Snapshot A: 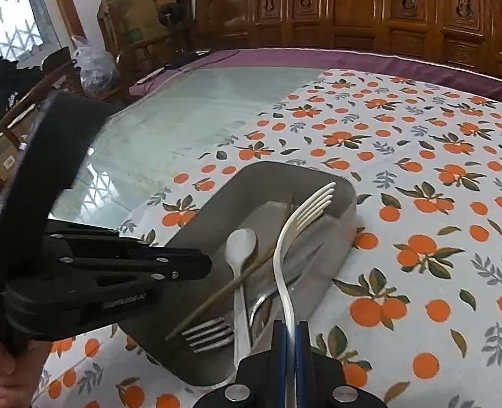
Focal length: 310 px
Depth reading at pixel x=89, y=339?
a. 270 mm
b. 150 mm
a.
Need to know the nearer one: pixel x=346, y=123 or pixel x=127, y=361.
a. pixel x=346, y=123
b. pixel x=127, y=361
b.
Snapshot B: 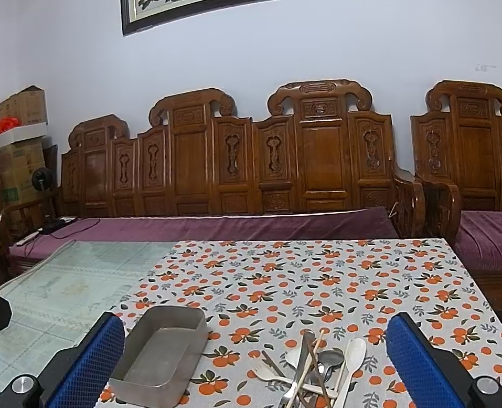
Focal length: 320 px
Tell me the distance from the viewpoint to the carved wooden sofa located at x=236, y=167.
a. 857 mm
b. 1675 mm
b.
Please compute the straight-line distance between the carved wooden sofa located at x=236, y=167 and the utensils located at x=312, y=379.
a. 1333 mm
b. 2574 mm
a.
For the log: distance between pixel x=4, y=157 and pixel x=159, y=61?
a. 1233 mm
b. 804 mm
a.
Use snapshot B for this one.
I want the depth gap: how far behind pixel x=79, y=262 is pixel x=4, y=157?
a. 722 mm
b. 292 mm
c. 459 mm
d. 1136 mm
a.
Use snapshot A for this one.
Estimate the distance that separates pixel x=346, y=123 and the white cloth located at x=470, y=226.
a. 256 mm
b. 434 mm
a.
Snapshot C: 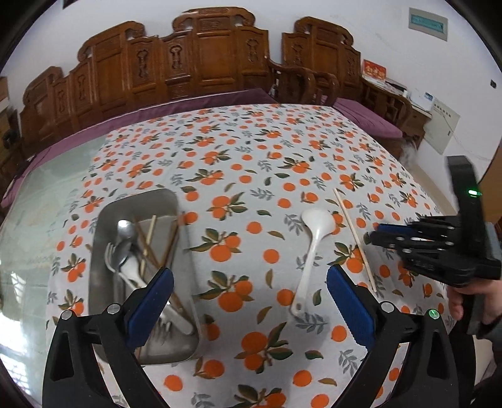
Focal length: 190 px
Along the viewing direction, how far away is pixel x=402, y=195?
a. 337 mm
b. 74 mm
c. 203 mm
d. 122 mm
a.
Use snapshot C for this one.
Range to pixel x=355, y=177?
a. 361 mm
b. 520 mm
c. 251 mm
a.
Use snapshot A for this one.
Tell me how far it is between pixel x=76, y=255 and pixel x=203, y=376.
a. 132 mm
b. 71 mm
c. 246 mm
a.
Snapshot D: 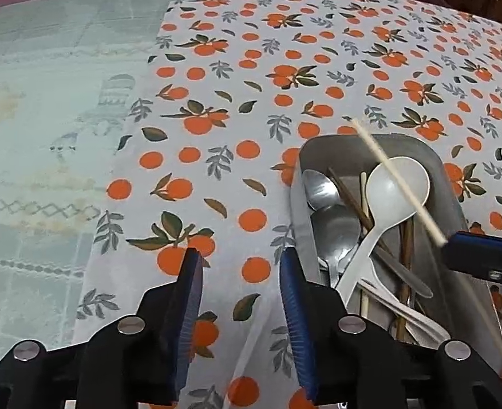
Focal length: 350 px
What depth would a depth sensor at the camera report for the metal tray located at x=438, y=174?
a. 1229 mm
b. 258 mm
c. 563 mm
b.
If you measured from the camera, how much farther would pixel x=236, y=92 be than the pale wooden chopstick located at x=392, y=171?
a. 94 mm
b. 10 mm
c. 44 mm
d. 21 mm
a.
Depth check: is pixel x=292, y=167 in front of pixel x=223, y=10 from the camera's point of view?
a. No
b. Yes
b.
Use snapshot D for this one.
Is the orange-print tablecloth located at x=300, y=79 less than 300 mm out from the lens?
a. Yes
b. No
b.
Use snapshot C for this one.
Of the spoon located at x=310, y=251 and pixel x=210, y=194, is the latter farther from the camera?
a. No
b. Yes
b.
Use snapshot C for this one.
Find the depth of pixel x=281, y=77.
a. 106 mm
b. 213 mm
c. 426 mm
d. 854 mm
d.
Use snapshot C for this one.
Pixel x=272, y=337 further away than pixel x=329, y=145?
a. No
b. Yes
a.
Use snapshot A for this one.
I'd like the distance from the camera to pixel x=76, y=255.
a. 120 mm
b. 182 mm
b.
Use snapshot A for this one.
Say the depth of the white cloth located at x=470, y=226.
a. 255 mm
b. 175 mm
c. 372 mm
a.
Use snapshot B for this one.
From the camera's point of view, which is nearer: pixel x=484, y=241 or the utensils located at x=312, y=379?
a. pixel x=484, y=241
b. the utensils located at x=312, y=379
b.
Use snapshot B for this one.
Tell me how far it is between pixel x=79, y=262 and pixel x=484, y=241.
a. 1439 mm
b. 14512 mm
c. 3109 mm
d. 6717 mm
a.
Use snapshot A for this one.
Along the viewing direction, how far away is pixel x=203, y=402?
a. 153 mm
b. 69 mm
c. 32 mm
b.
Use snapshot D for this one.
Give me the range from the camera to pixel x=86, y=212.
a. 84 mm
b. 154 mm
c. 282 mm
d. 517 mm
c.
